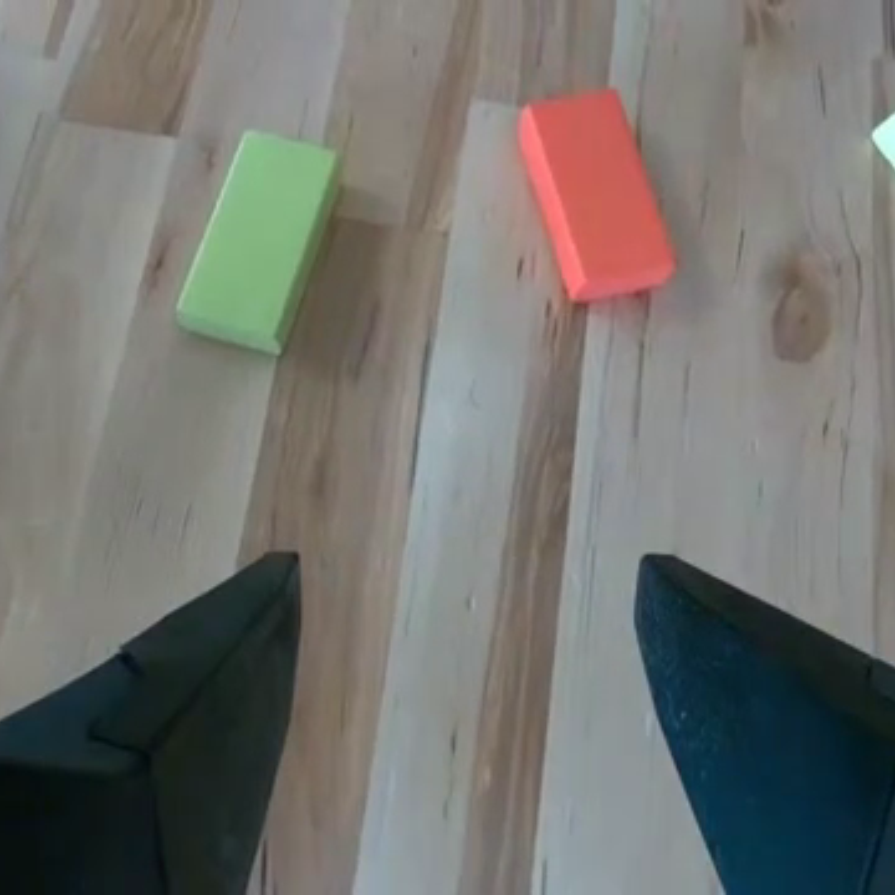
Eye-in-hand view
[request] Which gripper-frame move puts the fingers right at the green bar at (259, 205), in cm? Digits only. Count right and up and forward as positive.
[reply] (-5.3, +4.4, +14.1)
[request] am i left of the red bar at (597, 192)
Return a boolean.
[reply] True
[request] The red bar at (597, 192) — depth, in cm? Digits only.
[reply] 23.3
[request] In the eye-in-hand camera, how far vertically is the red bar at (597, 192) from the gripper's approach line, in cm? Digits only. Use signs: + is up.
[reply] +4.7
